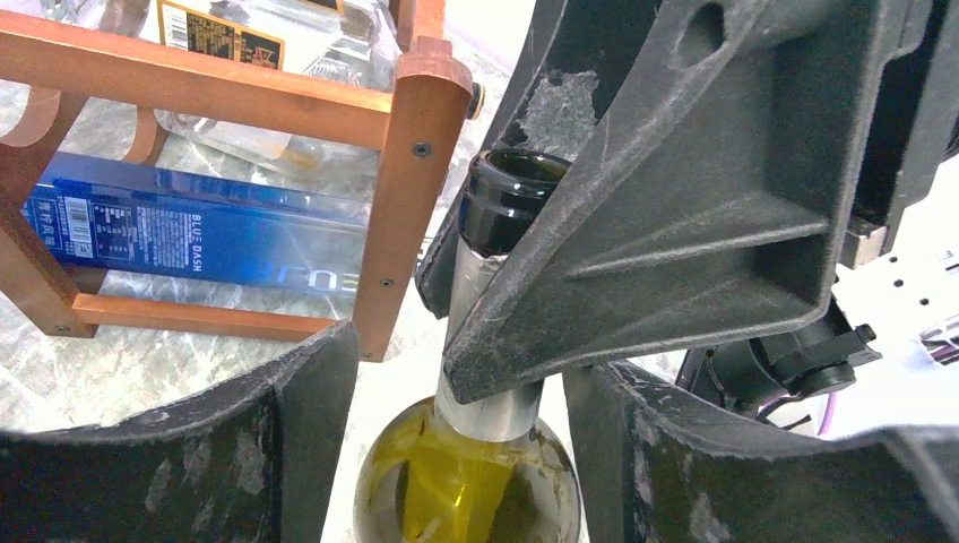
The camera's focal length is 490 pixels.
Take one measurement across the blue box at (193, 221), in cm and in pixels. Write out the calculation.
True span: about 7.4 cm
Endpoints: (185, 277), (201, 175)
Span in the image = sqrt((201 - 185)^2 + (277 - 175)^2) = 103 px
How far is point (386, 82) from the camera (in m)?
0.348
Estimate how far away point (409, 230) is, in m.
0.254
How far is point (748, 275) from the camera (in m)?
0.105
